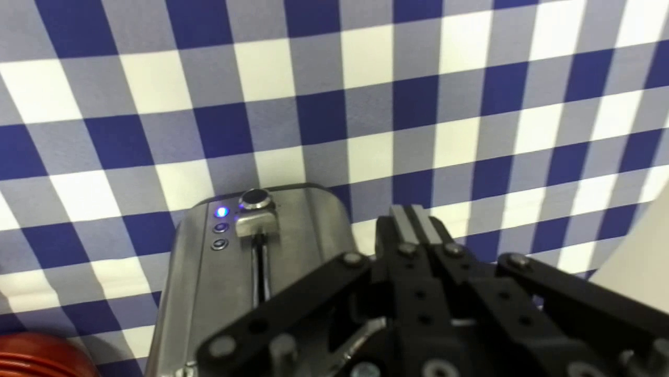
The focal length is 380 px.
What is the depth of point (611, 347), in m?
0.100
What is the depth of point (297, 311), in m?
0.096
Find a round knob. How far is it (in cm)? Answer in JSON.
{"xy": [256, 199], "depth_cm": 29.2}
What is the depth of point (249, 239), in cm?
27.0
